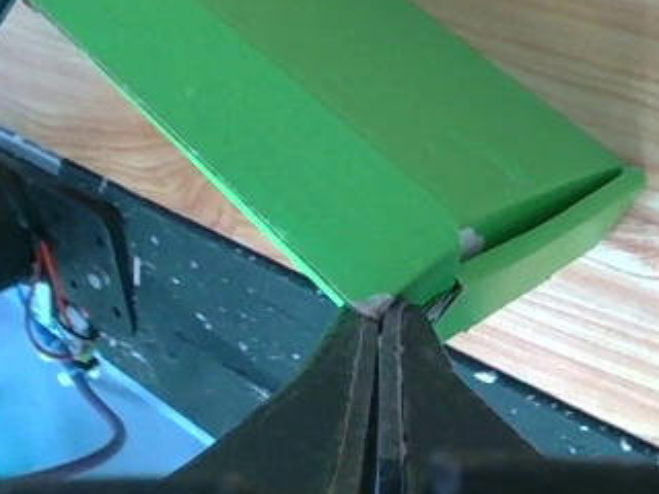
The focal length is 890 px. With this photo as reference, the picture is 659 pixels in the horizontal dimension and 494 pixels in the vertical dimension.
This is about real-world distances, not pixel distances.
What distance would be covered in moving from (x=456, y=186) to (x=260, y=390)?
0.746 feet

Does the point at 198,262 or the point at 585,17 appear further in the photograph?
the point at 198,262

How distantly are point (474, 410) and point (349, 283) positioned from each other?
5.2 centimetres

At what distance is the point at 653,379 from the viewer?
22.7 centimetres

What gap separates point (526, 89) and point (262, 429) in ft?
0.484

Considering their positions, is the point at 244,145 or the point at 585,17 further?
the point at 585,17

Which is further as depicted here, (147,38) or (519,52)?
(519,52)

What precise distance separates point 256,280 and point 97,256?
115 millimetres

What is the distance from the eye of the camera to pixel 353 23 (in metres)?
0.204

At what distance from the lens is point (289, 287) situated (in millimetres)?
333

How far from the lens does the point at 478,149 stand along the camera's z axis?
180 mm

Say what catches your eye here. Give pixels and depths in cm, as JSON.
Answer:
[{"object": "box", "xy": [276, 101], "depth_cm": 16.6}]

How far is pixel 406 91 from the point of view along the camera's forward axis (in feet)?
0.614

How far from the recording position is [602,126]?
0.674 ft

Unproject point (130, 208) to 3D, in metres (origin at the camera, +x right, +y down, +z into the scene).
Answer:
(-0.088, -0.017, 0.400)

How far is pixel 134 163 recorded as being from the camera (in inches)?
15.17

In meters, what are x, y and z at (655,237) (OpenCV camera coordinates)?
(0.079, -0.002, 0.208)

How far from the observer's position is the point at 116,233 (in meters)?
0.412
